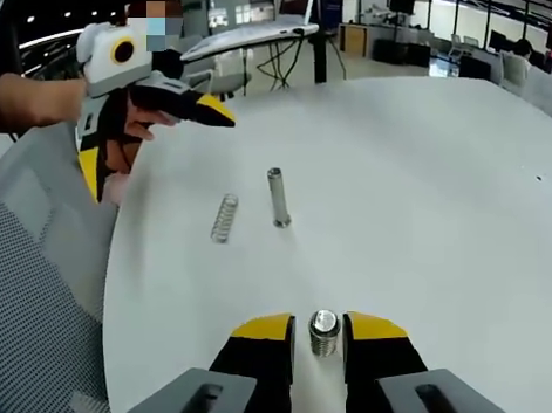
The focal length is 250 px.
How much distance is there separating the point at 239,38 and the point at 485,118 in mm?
551

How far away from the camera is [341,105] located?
0.437 m

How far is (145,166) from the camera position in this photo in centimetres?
36.2

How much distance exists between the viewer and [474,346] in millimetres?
114

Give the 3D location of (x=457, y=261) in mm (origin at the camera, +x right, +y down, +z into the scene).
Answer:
(156, 49, 170)

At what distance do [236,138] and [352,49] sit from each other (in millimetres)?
4915

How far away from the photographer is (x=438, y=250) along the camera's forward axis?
182 millimetres

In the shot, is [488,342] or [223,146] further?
[223,146]

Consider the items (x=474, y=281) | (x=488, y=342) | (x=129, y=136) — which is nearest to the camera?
(x=488, y=342)

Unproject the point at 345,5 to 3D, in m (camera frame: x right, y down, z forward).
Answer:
(1.342, -4.513, 4.027)

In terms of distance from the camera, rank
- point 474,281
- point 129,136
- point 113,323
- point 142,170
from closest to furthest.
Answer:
point 474,281 < point 113,323 < point 129,136 < point 142,170

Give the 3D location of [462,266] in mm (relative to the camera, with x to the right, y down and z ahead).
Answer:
(158, 52, 165)

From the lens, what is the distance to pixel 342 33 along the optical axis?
13.042 ft

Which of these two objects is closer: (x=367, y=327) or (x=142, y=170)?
(x=367, y=327)

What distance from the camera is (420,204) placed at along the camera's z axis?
0.741 ft

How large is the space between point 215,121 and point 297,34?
0.280m

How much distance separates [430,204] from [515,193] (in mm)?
150

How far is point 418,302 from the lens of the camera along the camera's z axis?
15.4cm

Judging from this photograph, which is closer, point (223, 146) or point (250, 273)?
point (250, 273)

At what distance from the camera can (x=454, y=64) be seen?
332.4cm

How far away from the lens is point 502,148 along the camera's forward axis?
0.290 meters

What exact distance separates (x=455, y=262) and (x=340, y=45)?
209.93 inches

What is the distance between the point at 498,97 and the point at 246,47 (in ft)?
2.591
